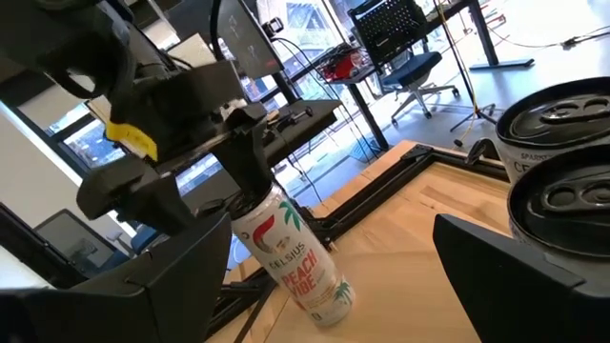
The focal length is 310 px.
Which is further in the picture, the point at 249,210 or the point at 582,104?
the point at 249,210

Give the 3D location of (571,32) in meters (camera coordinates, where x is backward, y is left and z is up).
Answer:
(-2.570, -2.182, 1.158)

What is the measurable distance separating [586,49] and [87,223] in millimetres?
4397

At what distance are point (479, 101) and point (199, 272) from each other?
2958 mm

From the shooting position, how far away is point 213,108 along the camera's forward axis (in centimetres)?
23.2

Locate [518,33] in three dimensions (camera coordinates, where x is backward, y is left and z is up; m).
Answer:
(-3.158, -2.134, 1.415)

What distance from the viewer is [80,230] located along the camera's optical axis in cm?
270.7

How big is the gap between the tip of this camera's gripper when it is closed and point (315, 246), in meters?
0.203

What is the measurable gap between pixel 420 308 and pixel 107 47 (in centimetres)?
32.5

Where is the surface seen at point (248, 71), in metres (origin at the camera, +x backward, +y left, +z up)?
(-1.255, 0.255, 0.403)

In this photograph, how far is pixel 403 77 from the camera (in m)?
2.810

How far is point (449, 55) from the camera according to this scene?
3194 mm

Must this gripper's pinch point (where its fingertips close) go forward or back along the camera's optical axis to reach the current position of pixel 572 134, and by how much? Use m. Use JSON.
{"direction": "forward", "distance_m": 0.020}

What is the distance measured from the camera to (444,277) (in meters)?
0.291

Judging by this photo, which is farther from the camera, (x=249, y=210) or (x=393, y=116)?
(x=393, y=116)

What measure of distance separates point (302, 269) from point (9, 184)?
11.977ft

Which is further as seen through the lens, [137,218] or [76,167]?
[76,167]

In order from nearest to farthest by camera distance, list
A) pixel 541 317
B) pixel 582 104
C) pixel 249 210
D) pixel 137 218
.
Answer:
1. pixel 541 317
2. pixel 582 104
3. pixel 137 218
4. pixel 249 210

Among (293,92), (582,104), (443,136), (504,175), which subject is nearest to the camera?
(582,104)

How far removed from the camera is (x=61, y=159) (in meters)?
3.019

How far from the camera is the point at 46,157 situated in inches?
113.76

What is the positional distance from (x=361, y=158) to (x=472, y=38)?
189.9 cm

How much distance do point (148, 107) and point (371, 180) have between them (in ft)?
2.077

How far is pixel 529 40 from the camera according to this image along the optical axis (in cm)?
289.1

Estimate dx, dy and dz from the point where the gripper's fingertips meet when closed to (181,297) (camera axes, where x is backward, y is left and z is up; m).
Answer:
(0.037, 0.041, -0.011)

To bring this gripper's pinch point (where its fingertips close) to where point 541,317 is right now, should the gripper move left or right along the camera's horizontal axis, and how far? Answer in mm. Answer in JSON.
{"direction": "right", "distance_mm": 38}

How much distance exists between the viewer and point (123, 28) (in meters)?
0.222
